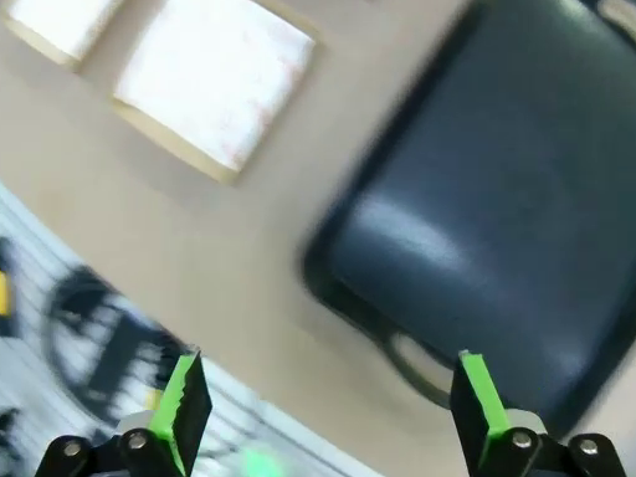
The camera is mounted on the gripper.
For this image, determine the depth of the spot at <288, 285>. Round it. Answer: ~37 centimetres.
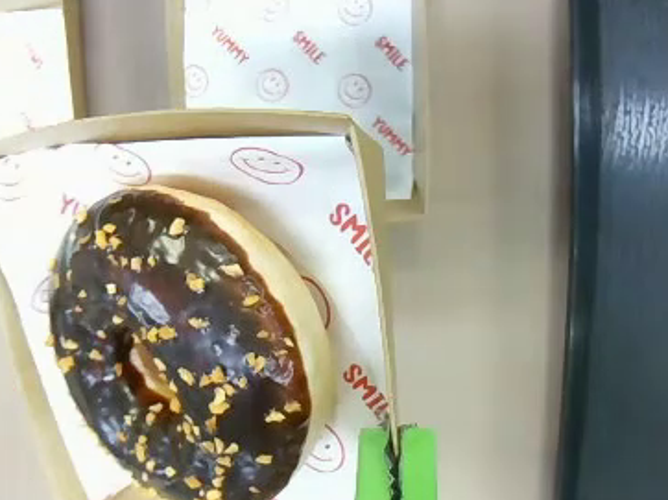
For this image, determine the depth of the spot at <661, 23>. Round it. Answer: ~30 centimetres.
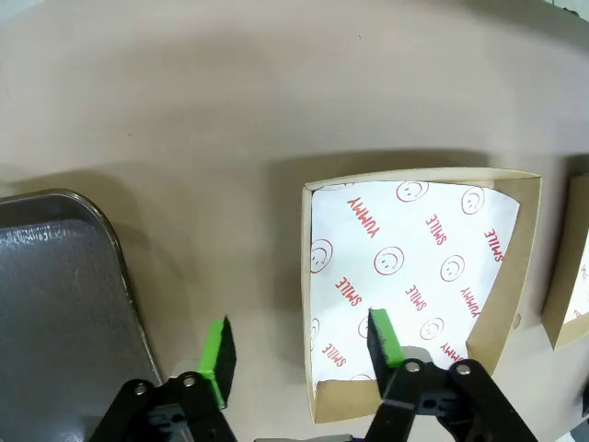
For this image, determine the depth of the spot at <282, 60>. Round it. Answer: ~14 centimetres.
